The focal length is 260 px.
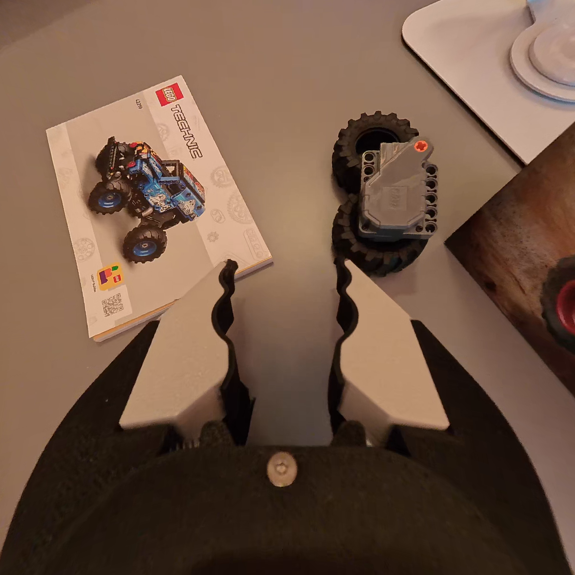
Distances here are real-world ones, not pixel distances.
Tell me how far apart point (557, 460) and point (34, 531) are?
0.207m

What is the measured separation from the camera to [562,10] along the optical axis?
0.213m

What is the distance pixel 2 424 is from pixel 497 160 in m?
0.367

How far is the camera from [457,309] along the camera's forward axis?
161mm

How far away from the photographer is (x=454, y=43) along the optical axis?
0.218m

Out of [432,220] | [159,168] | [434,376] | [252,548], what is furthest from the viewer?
[159,168]

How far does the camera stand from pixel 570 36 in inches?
7.83

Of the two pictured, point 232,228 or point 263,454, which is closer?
point 263,454

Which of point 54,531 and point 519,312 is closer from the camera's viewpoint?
point 54,531

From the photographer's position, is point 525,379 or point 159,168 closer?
point 525,379

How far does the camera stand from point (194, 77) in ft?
0.763

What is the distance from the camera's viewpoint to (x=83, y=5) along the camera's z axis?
0.897 feet

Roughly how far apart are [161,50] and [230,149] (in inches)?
5.48

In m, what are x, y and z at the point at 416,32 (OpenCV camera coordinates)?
(0.109, -0.216, 0.224)

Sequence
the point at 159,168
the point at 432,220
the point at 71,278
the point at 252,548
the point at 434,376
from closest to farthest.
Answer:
the point at 252,548 < the point at 434,376 < the point at 432,220 < the point at 71,278 < the point at 159,168

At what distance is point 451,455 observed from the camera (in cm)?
5.6

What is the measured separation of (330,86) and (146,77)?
16.6 centimetres

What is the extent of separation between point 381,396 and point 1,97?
39.6 centimetres

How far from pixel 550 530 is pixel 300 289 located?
0.137 metres

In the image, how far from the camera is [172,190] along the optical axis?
198mm

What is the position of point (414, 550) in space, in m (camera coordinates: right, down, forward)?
(0.019, 0.040, 0.041)

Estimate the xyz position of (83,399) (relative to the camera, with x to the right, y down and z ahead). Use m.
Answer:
(-0.051, 0.028, 0.065)

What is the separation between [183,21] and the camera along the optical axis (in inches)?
10.05
